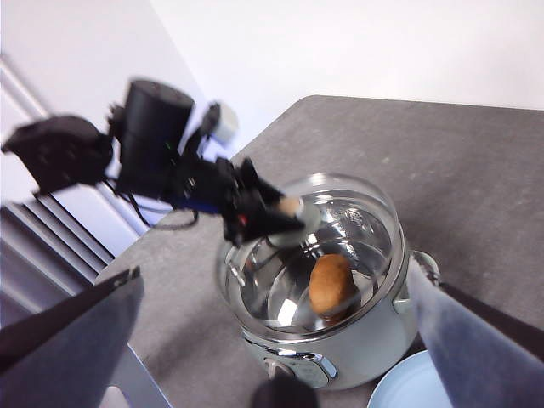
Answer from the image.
Euclidean distance the potato near (331, 285) to pixel (1, 238): 136.6 cm
distance from camera to the raised lid near (341, 221): 55.4 cm
depth at pixel (276, 36): 108.7 cm
depth of the potato near (331, 285): 47.2 cm
the steamer near (341, 341) distance from viewpoint: 40.3 cm
lens-to-pixel (1, 238) distance: 135.4 cm
pixel (394, 71) distance from viewpoint: 87.7 cm
pixel (172, 376) depth (from camera): 60.4 cm
